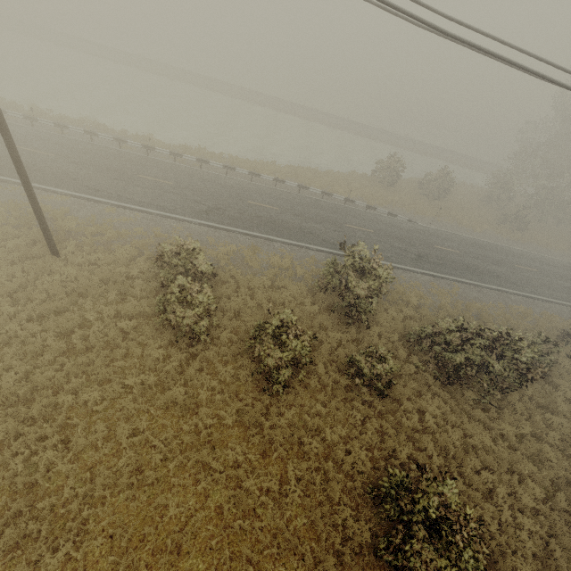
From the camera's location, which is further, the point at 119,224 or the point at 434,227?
the point at 434,227

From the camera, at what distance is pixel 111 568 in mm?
6773

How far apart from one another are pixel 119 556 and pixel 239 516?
9.73ft

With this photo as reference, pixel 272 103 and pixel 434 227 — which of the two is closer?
pixel 434 227

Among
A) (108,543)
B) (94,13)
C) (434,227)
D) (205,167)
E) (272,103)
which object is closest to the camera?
(108,543)

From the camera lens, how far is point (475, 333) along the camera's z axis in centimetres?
1180

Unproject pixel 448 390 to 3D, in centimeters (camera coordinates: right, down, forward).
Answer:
(735, 473, 1289)

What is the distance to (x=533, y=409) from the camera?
1328 cm

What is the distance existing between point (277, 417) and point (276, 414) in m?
0.18

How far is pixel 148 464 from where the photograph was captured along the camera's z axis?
8.39 metres

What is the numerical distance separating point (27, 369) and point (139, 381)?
11.7ft

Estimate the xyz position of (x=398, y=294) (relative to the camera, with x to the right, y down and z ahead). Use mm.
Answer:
(6337, 526, 16031)

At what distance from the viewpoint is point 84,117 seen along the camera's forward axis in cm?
2355

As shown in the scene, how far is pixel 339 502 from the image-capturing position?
8.87m

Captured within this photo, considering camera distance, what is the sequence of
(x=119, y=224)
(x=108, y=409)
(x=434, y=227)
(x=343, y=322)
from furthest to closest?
1. (x=434, y=227)
2. (x=119, y=224)
3. (x=343, y=322)
4. (x=108, y=409)

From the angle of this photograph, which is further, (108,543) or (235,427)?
(235,427)

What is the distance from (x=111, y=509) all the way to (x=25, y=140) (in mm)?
22972

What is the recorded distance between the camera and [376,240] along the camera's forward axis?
2073 cm
